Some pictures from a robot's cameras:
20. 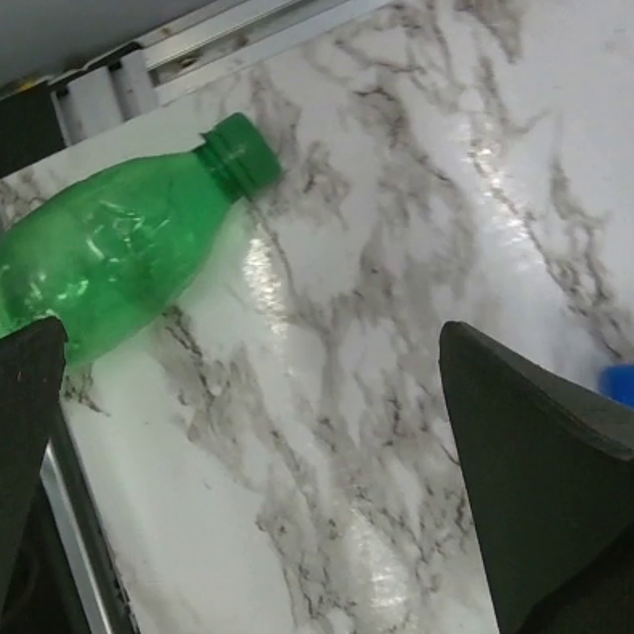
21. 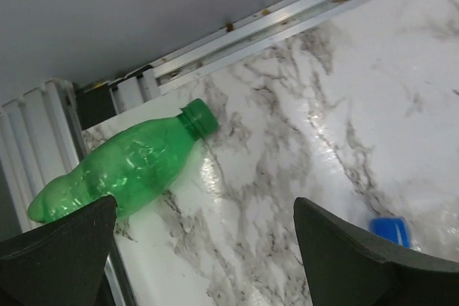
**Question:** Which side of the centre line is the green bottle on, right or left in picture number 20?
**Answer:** Left

